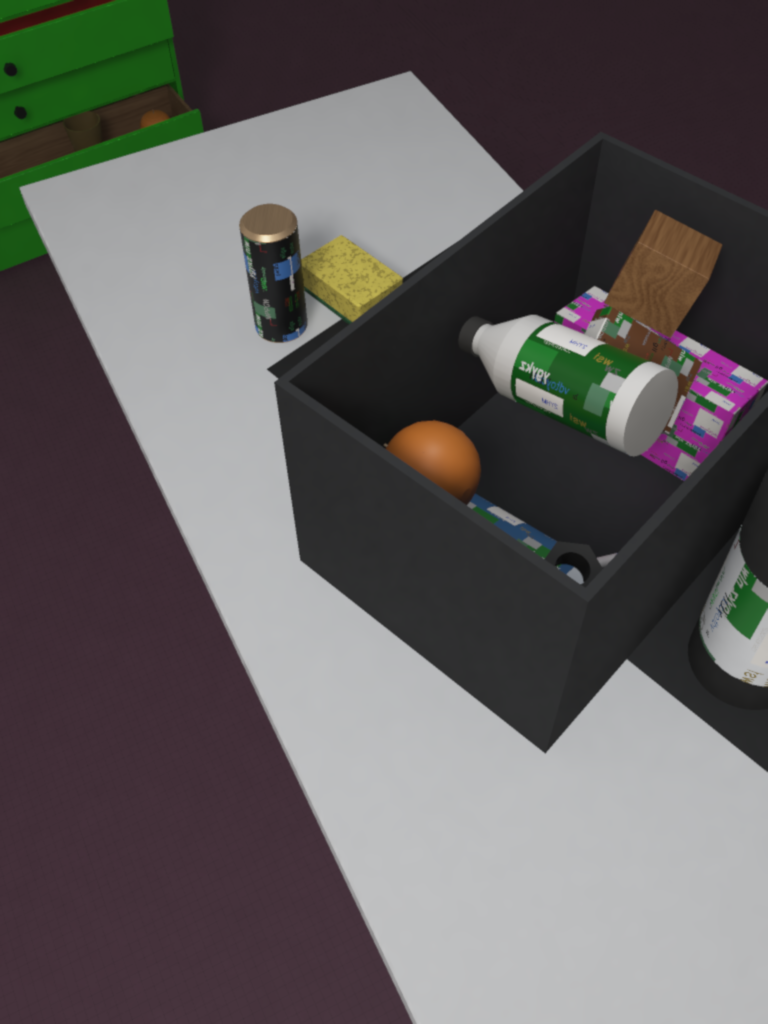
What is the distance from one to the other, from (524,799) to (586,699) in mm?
88

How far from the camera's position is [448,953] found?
0.691 metres

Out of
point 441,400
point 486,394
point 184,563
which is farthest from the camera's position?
point 184,563

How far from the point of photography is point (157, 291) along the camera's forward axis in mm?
1078

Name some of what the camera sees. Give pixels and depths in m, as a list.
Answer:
- can (274, 272): 0.952 m
- block (664, 274): 0.784 m

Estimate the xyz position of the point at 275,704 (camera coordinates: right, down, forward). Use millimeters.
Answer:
(-84, 149, 800)

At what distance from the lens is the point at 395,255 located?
3.629 ft

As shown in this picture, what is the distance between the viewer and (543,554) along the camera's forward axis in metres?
0.741

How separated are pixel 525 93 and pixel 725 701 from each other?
2.477 m

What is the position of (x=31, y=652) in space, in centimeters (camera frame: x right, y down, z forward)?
(-63.9, 25.5, 187.0)

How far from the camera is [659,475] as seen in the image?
92.1 centimetres

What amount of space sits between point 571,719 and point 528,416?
31.0 cm

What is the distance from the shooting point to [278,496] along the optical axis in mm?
919

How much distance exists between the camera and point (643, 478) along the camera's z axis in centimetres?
92.0

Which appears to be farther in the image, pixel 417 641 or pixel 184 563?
pixel 184 563

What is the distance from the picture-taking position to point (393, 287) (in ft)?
3.374

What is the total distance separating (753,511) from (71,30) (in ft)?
6.797

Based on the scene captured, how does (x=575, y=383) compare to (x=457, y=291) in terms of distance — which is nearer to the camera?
(x=575, y=383)
